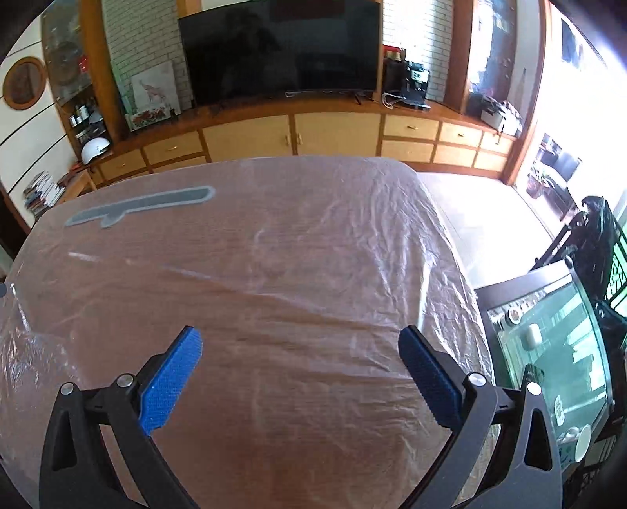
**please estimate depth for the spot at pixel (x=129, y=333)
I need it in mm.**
136 millimetres.

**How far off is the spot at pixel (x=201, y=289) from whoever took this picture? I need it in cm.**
15.6 centimetres, roughly.

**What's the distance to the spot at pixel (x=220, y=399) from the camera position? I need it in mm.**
That's 112 millimetres.

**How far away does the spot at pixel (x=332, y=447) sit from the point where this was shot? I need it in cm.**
Around 9.5 centimetres.

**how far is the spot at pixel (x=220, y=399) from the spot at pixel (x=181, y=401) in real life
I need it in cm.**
They're about 2.5 centimetres apart.

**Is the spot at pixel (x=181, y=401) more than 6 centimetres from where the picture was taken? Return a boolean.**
True

